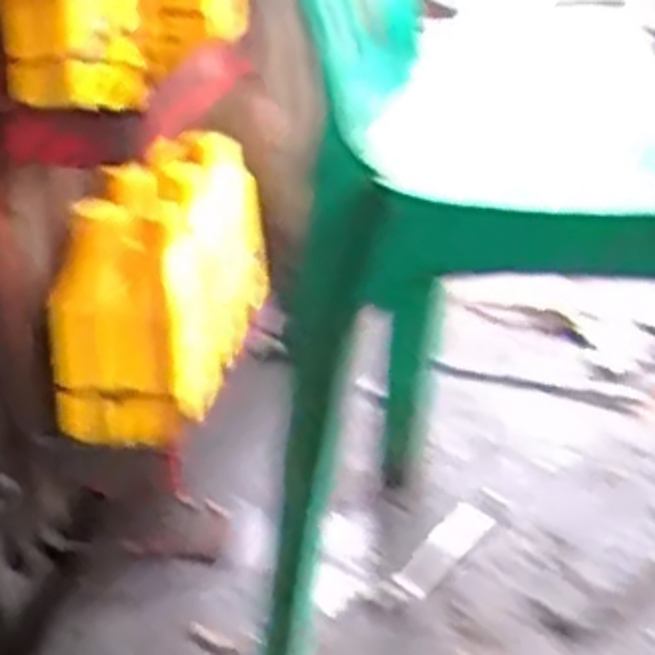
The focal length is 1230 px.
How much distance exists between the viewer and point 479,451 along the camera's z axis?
1.34 metres

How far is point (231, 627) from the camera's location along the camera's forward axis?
1036mm

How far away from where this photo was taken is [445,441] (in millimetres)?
1341

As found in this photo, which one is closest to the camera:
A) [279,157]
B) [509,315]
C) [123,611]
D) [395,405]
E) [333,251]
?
[333,251]

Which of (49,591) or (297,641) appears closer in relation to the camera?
(297,641)

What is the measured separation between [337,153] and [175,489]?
0.44 m

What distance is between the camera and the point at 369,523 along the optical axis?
120.4cm

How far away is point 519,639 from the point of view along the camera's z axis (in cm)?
105.5

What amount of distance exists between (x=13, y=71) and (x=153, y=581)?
1.467 feet

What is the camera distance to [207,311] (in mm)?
1223

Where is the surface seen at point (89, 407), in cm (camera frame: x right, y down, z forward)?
(-21.3, 7.1, 112.0)

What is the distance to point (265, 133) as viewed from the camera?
53.84 inches

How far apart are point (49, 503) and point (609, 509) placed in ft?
1.78

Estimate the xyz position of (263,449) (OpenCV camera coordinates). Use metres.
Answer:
(-0.071, 0.136, 1.390)

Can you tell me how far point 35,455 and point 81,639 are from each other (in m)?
0.18

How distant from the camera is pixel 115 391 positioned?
111.1 cm

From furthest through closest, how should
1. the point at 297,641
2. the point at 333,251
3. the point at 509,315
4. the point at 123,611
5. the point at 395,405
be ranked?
the point at 509,315
the point at 395,405
the point at 123,611
the point at 297,641
the point at 333,251

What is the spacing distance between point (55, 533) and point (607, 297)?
77.2cm

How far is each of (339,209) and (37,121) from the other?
0.37 metres

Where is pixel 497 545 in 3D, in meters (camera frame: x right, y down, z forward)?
(0.159, 0.203, 1.144)

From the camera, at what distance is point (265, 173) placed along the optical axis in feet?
4.49

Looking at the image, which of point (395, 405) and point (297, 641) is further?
point (395, 405)

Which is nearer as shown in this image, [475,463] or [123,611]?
[123,611]
